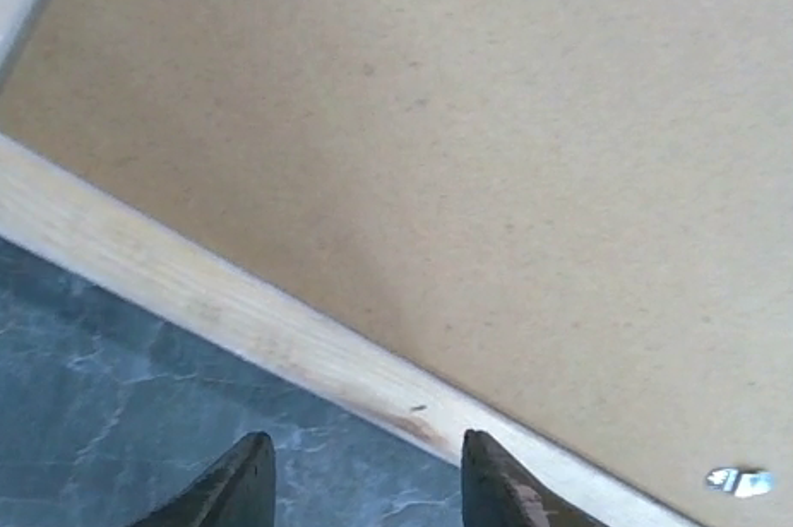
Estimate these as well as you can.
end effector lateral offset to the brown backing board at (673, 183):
right 76 mm
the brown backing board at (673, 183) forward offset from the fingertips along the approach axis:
68 mm
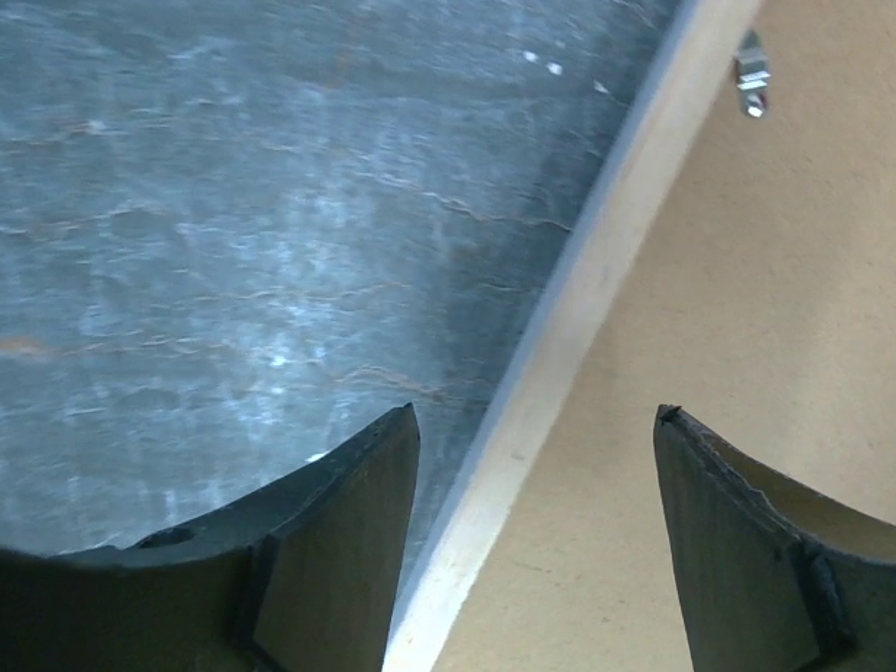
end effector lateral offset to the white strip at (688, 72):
right 40 mm
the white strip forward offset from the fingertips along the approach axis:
79 mm
